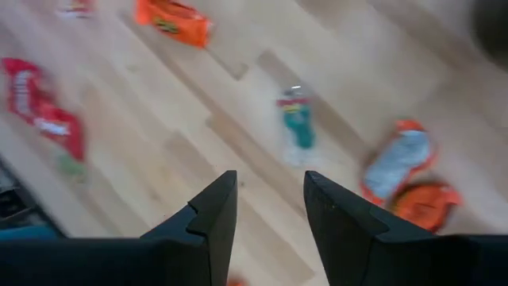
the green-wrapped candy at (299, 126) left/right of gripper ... right
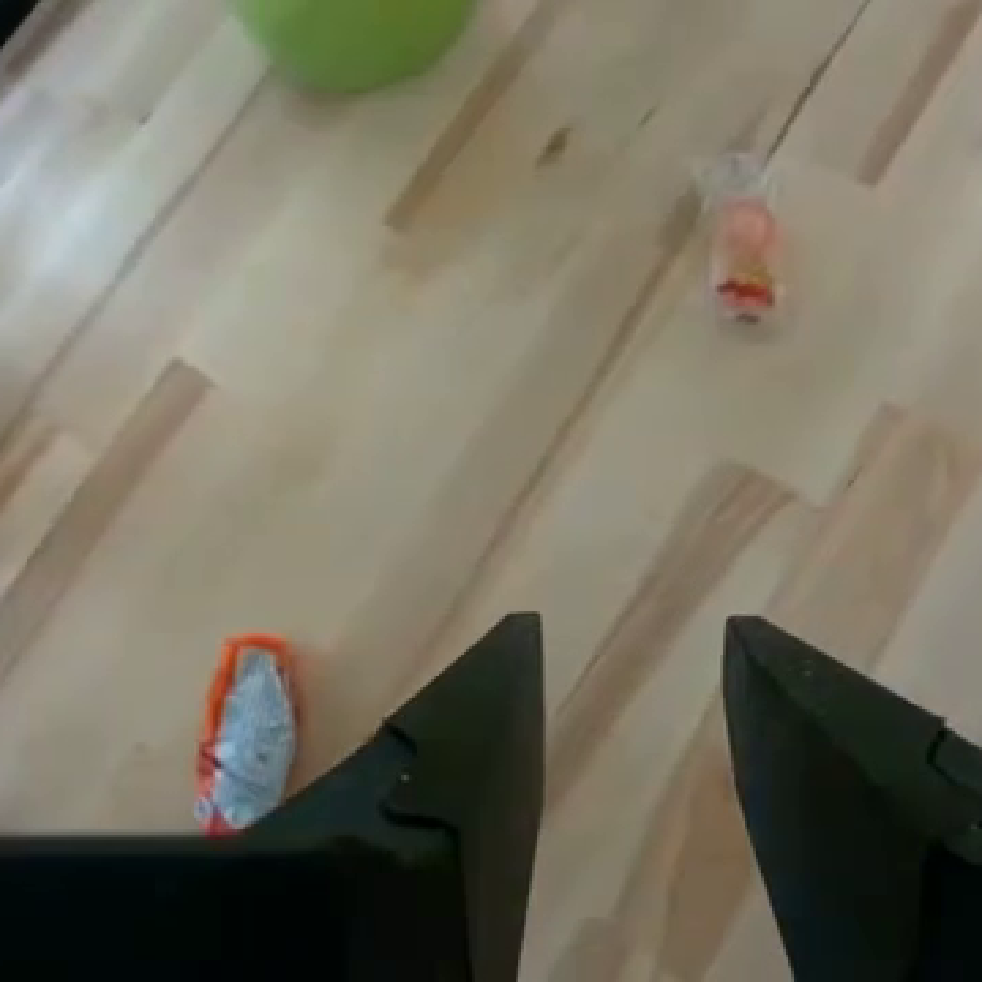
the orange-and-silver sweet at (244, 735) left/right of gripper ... left
